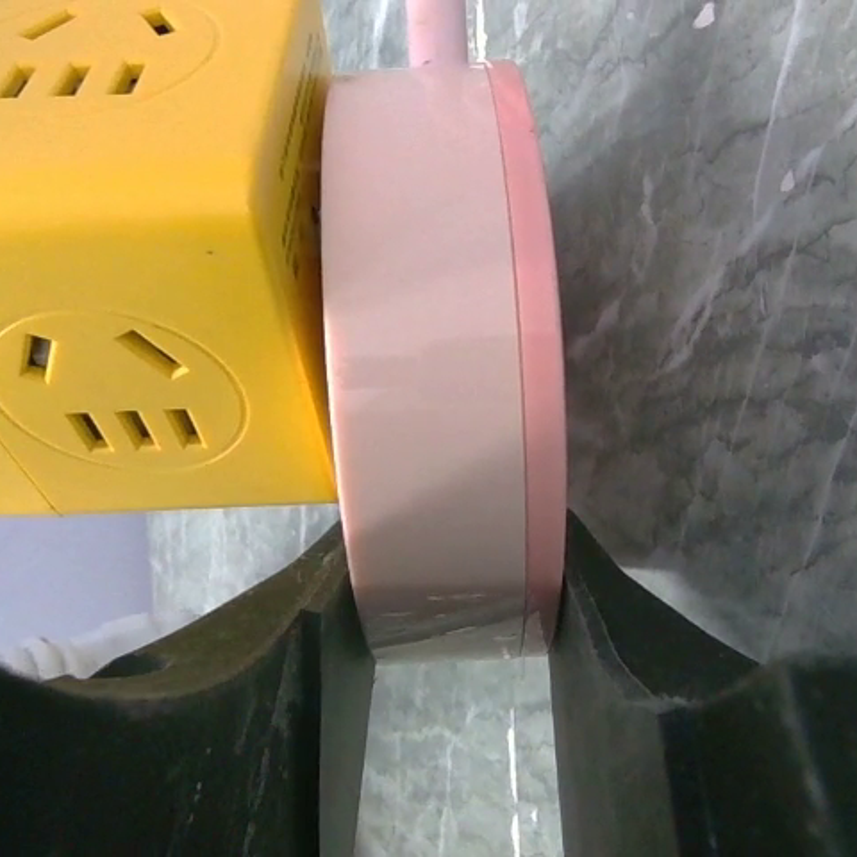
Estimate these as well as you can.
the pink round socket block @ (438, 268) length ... 3.4 inches
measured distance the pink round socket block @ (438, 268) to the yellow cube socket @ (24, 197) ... 1.8 inches
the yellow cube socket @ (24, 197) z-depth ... 3.2 inches
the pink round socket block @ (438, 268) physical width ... 1.1 inches
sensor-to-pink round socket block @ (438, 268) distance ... 3.8 inches
